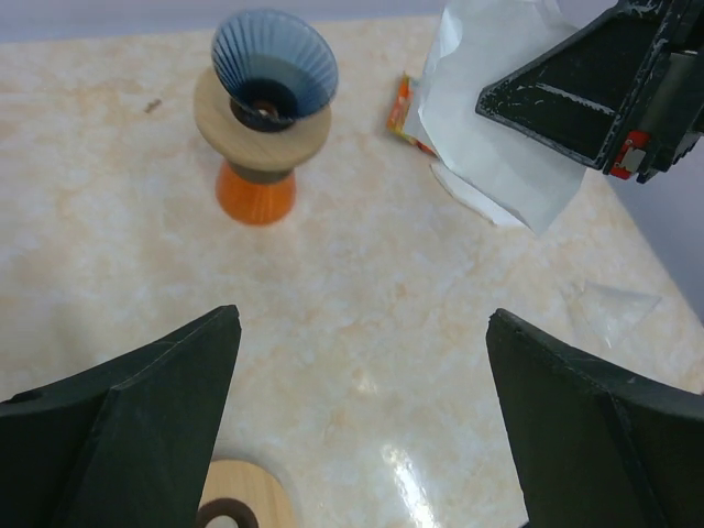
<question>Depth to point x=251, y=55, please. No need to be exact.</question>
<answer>Around 35cm</answer>
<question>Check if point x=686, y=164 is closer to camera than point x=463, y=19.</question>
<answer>No</answer>
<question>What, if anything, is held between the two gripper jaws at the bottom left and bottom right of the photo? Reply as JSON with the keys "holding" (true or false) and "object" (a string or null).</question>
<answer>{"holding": false, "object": null}</answer>
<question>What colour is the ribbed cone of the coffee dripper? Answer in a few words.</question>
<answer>Translucent greyish blue</answer>
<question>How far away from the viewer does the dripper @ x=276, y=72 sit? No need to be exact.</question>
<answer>Around 37cm</answer>
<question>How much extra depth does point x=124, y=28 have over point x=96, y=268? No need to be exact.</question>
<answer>Around 12cm</answer>
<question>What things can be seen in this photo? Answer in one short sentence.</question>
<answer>There is a ribbed coffee dripper on a stand, some white paper, a small packet, a round wooden piece and black gripper parts on and above a marbled table.</answer>
